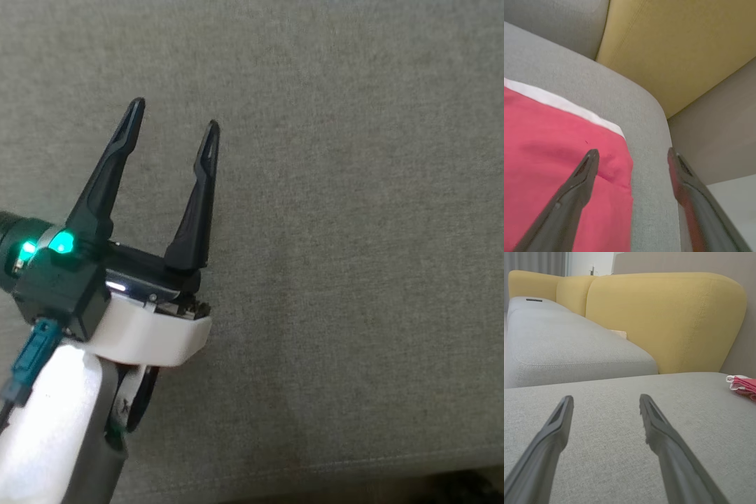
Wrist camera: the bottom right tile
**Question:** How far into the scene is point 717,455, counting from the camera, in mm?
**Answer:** The depth is 224 millimeters.

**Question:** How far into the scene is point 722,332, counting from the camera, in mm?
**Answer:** The depth is 738 millimeters.

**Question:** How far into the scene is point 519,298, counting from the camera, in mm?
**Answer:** The depth is 1804 millimeters.

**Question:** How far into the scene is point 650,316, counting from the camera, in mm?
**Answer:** The depth is 829 millimeters.

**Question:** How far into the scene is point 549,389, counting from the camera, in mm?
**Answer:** The depth is 293 millimeters.

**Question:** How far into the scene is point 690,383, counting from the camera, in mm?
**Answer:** The depth is 443 millimeters.

